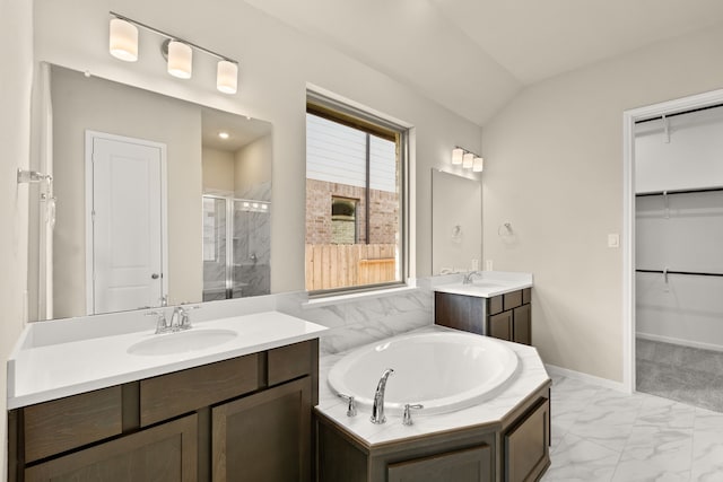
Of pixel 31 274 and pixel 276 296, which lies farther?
pixel 276 296

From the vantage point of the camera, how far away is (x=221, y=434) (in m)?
1.28

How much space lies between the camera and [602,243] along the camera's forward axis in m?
2.92

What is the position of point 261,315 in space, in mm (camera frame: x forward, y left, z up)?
(1856, 537, -400)

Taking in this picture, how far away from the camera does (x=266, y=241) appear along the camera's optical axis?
199 centimetres

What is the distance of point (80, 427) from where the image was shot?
3.34 feet

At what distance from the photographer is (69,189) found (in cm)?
140

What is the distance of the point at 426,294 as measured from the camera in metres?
2.95

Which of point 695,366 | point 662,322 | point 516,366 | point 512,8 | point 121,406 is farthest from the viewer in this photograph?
point 662,322

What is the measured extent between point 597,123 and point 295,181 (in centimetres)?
263

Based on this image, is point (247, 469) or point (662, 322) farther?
point (662, 322)

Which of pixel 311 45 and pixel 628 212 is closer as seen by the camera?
pixel 311 45

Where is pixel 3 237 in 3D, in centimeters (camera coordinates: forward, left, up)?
(84, 87, 1)

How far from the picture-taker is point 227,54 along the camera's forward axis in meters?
1.84

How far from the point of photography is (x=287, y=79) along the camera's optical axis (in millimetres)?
2086

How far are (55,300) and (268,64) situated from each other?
156cm

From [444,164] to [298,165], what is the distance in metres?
1.59

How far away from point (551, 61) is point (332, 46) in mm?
1961

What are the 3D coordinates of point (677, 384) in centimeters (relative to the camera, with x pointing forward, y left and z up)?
(293, -267, -121)

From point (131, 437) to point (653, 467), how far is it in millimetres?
2547

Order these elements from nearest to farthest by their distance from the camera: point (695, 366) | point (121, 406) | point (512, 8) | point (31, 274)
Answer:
point (121, 406)
point (31, 274)
point (512, 8)
point (695, 366)

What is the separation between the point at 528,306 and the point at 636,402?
1040mm

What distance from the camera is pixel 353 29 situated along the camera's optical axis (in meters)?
2.21
